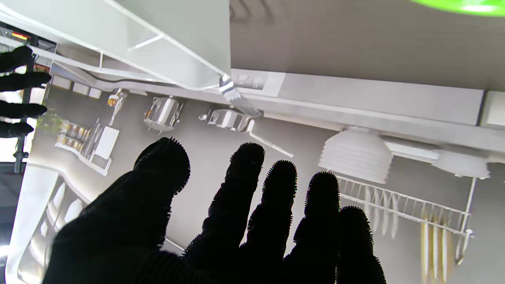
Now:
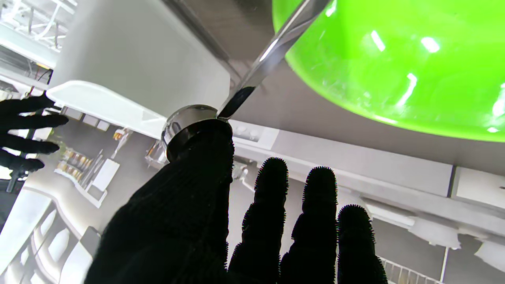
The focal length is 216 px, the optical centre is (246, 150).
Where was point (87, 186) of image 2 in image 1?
[91, 156]
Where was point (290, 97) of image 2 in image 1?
[301, 21]
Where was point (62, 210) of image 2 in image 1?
[70, 182]
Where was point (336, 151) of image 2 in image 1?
[350, 90]
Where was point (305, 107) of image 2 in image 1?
[319, 34]
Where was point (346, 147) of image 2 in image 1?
[362, 83]
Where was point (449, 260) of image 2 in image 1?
[477, 190]
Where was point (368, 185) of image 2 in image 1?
[388, 122]
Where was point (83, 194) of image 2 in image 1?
[88, 164]
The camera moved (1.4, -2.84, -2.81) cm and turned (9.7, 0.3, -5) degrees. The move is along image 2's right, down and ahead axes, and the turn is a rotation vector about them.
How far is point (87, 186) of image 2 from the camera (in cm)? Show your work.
Same point in image 1: (91, 156)
Lens distortion: small
With the camera's turn undone = (91, 156) rotated by (-9.7, -0.3, 5) degrees = (86, 179)
Shift in y = 179 - 186 = -7 px, too small to triangulate
Estimated depth ≈ 74.6 cm
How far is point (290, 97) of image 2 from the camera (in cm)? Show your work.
Same point in image 1: (301, 21)
Lens distortion: small
With the camera's turn undone = (301, 21) rotated by (-9.7, -0.3, 5) degrees = (304, 71)
Shift in y = 71 - 97 = -26 px
Pixels from centre = 71 - 150 = -79 px
Depth = (focal length · move down - pixels from centre · move ahead) / shift = (216 · (-2.84) - (-79) · (-2.81)) / (-26) = (-613.44 - 221.99) / (-26) = -835.43 / (-26) = 32.1 cm
